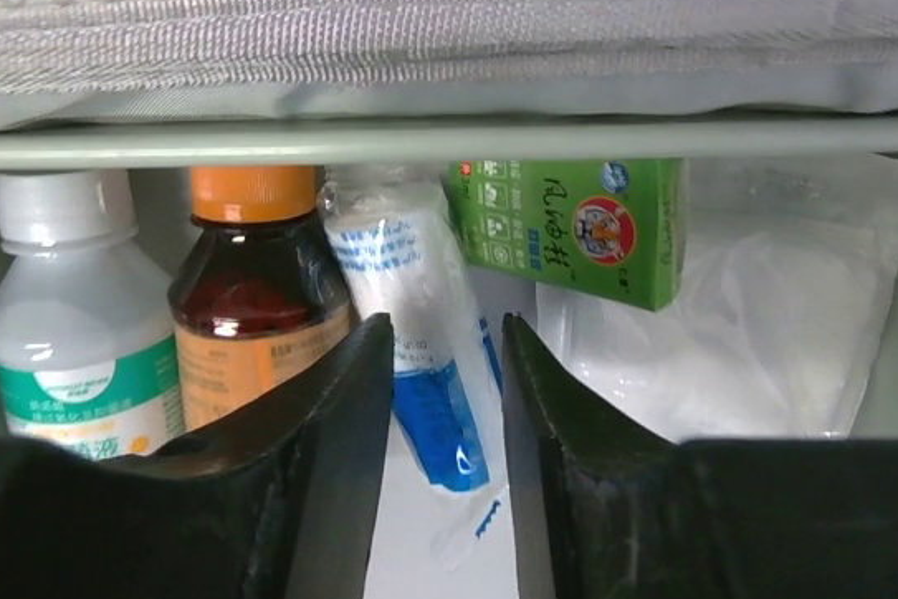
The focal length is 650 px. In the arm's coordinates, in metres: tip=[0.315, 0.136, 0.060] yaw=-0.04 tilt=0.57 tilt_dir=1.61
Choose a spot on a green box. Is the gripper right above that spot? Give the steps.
Green box: at (586, 227)
Going straight down, the gripper lands at: (449, 316)
Gap right in the image ≈ 0.031 m
Gap up in the image ≈ 0.025 m
Image right, in the arm's axes = (cos(yaw), sin(yaw)) = (cos(-0.04), sin(-0.04)) = (0.999, -0.040)
Image up, in the arm's axes = (-sin(yaw), cos(yaw)) = (0.040, 0.999)
Move = gap right * image right + gap up * image up = 0.031 * (0.999, -0.040) + 0.025 * (0.040, 0.999) = (0.032, 0.024) m
Target = tip + move = (0.315, 0.136) + (0.032, 0.024) = (0.347, 0.160) m
Length of the move = sqrt(0.032^2 + 0.024^2) = 0.040 m
Lined up (within 0.02 m)? 0.040 >= 0.02, so no
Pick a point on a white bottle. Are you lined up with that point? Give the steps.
White bottle: at (76, 328)
Going straight down, the gripper lands at: (449, 316)
Gap right in the image ≈ -0.085 m
Gap up in the image ≈ 0.001 m
Image right, in the arm's axes = (cos(yaw), sin(yaw)) = (cos(-0.04), sin(-0.04)) = (0.999, -0.040)
Image up, in the arm's axes = (-sin(yaw), cos(yaw)) = (0.040, 0.999)
Move = gap right * image right + gap up * image up = -0.085 * (0.999, -0.040) + 0.001 * (0.040, 0.999) = (-0.085, 0.004) m
Target = tip + move = (0.315, 0.136) + (-0.085, 0.004) = (0.230, 0.140) m
Length of the move = sqrt((-0.085)^2 + 0.004^2) = 0.085 m
Lined up (within 0.02 m)? 0.085 >= 0.02, so no
